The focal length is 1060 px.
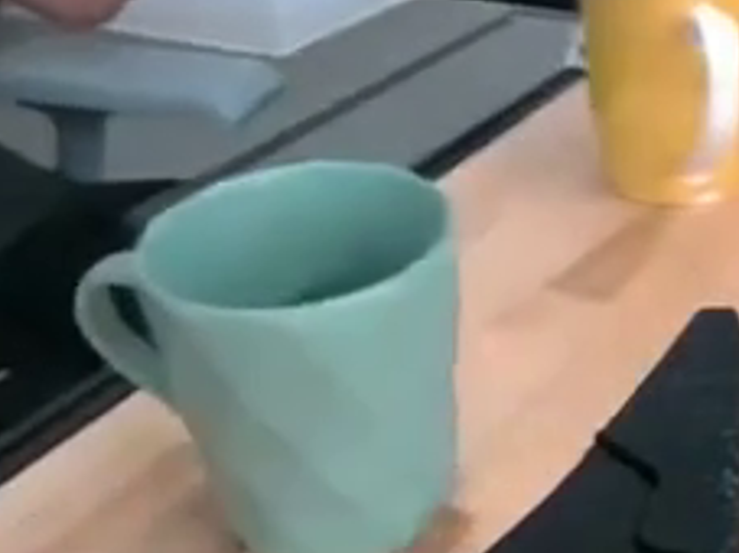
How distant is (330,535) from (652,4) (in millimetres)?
256

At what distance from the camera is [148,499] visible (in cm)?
38.0

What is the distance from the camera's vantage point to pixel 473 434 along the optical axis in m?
0.380

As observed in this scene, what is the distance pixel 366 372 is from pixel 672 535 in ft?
0.769

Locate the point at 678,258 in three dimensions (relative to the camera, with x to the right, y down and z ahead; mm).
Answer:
(137, -7, 459)

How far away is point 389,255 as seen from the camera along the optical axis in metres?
0.343

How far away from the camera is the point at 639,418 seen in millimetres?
78

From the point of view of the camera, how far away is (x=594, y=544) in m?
0.061

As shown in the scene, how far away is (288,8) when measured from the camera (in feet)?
10.145

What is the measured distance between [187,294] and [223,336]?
0.149ft

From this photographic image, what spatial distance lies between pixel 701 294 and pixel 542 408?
0.098 metres

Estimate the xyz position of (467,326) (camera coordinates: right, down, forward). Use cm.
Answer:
(4.1, 2.0, 43.8)

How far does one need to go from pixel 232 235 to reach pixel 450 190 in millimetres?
217

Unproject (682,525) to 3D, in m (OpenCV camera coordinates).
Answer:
(0.018, 0.015, 0.062)

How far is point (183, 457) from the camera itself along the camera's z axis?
0.395 m

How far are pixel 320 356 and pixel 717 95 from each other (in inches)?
9.39

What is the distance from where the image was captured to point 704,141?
46.1 cm

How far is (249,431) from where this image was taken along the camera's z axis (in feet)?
1.007
